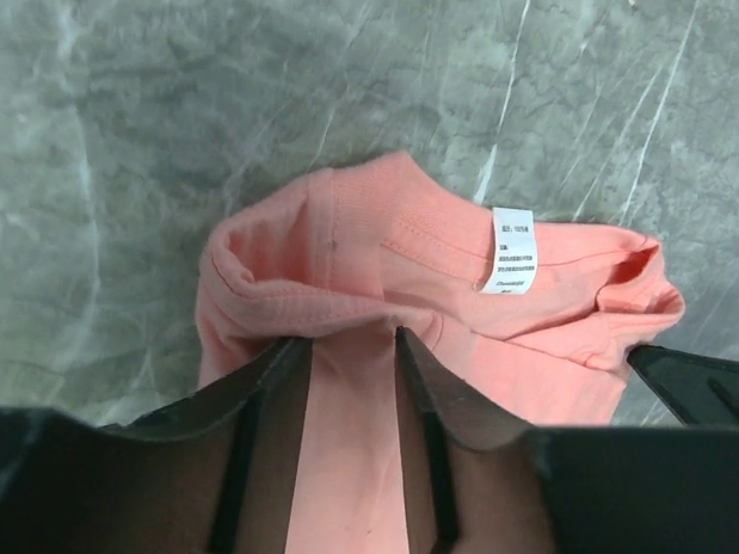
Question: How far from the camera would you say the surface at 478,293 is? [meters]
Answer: roughly 0.183 m

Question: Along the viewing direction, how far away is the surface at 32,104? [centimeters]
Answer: roughly 9.9 cm

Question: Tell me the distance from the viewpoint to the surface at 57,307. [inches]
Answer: roughly 4.5 in

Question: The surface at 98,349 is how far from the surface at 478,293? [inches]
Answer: roughly 5.1 in

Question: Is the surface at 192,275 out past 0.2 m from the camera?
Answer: no

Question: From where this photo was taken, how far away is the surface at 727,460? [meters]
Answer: roughly 0.032 m

